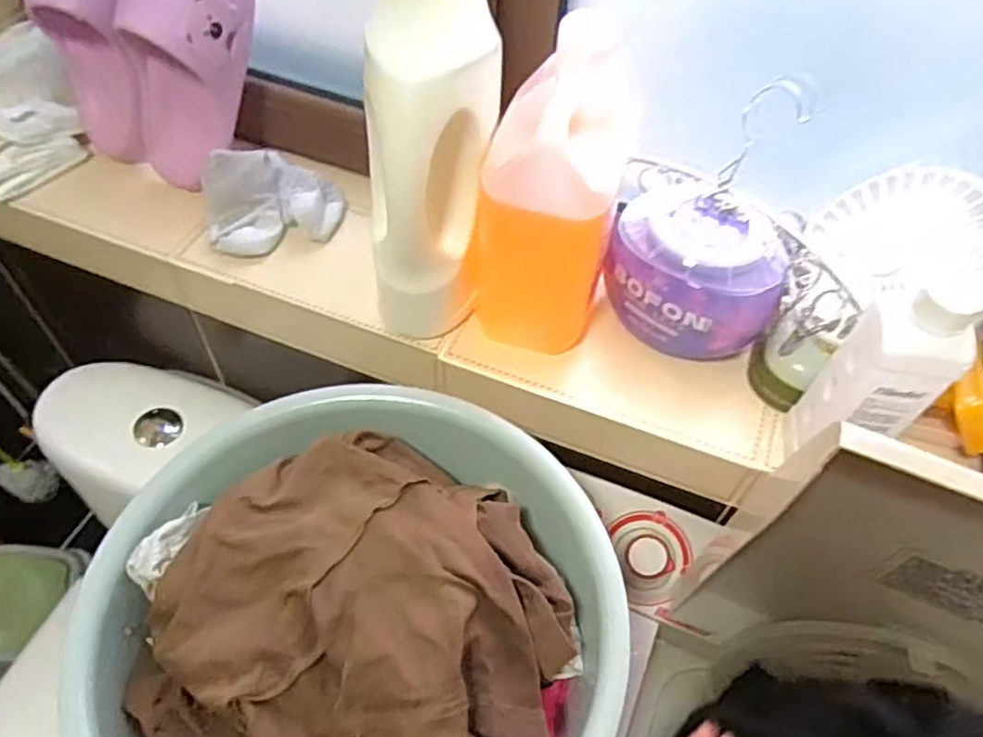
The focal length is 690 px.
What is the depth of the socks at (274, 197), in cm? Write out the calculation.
Edges: (204, 205), (347, 205)
Actual span: about 14.8 cm
Span in the image = 347 - 204 = 143 px
Depth = focal length * actual span / span in the image = 690 * 14.8 / 143 = 71.4 cm
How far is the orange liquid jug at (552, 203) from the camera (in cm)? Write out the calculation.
Edges: (592, 10), (510, 346)
Actual span: about 29.7 cm
Span in the image = sqrt((592 - 510)^2 + (346 - 10)^2) = 346 px
Depth = focal length * actual span / span in the image = 690 * 29.7 / 346 = 59.2 cm
